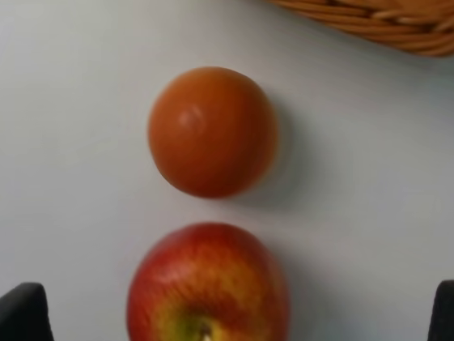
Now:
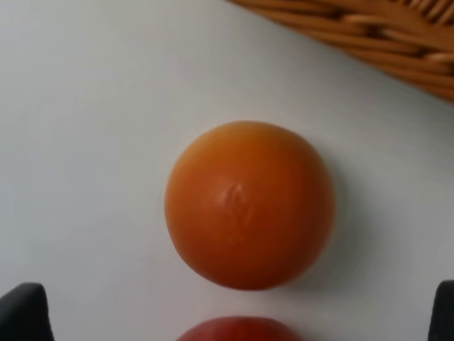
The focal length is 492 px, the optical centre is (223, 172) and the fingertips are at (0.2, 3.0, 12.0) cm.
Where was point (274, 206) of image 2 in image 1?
[224, 127]
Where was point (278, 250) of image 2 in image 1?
[228, 160]
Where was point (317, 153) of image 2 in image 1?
[265, 93]
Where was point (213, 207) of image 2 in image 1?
[180, 131]
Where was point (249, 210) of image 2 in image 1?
[206, 131]
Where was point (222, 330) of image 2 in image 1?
[188, 229]
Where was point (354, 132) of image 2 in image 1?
[300, 79]
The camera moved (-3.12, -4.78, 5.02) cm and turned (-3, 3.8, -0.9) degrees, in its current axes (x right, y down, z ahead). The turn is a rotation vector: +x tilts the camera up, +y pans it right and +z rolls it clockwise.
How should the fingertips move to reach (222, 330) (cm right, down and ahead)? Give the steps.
Same point in image 1: (188, 229)
Lens distortion: small
With the camera's turn undone = (188, 229) rotated by (3, -3.8, 0.9) degrees = (155, 203)
Disparity in y = 203 - 330 = -127 px
Pixels from centre = 203 - 172 = 31 px
Depth = (focal length * move down - pixels from centre * move ahead) / disparity = (492 * (-4.78) - 31 * 5.02) / (-127) = (-2351.76 - 155.62) / (-127) = -2507.38 / (-127) = 19.7 cm
Right of the camera = (x - centre x) * depth / focal length = (222 - 223) * 19.7 / 492 = 0.0 cm
Down from the camera = (y - centre y) * depth / focal length = (330 - 172) * 19.7 / 492 = 6.3 cm
Offset = (right, down, depth) - fingertips = (0.0, 6.3, 19.7) - (0.2, 3.0, 12.0) = (-0.2, 3.3, 7.7) cm
Between the fingers? no
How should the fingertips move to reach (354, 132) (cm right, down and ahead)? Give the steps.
Same point in image 1: (300, 79)
Lens distortion: small
With the camera's turn undone = (300, 79) rotated by (3, -3.8, 0.9) degrees = (269, 54)
Disparity in x = 269 - 354 = -85 px
Pixels from centre = 269 - 223 = 46 px
Depth = (focal length * move right - pixels from centre * move ahead) / disparity = (492 * (-3.12) - 46 * 5.02) / (-85) = (-1535.04 - 230.92) / (-85) = -1765.96 / (-85) = 20.8 cm
Right of the camera = (x - centre x) * depth / focal length = (354 - 223) * 20.8 / 492 = 5.5 cm
Down from the camera = (y - centre y) * depth / focal length = (132 - 172) * 20.8 / 492 = -1.7 cm
Offset = (right, down, depth) - fingertips = (5.5, -1.7, 20.8) - (0.2, 3.0, 12.0) = (5.3, -4.7, 8.8) cm
Between the fingers? no
